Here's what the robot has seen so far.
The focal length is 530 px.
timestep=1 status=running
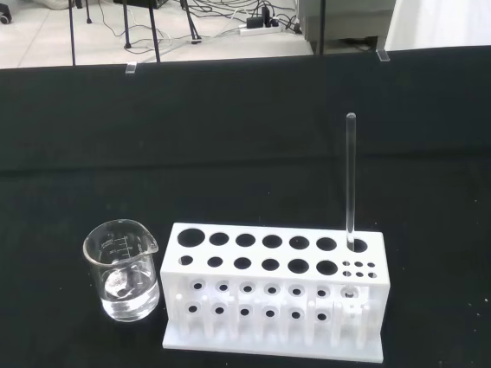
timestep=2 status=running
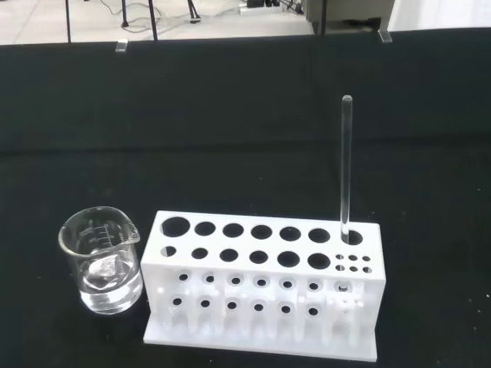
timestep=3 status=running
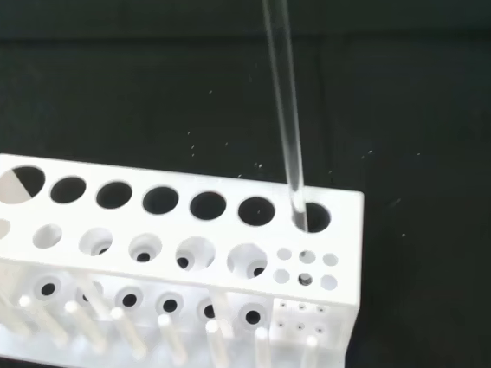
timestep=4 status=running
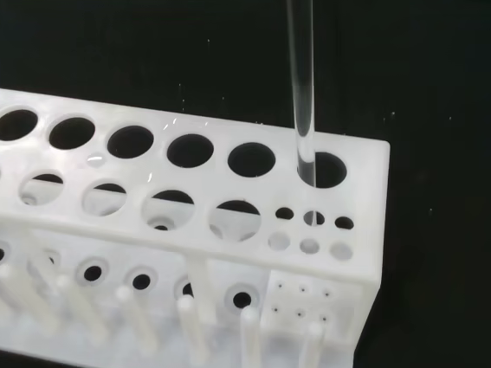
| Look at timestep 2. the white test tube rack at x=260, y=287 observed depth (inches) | 20 |
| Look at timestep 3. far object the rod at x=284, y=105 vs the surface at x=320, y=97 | surface at x=320, y=97 |
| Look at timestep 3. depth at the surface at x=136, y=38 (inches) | 21 |
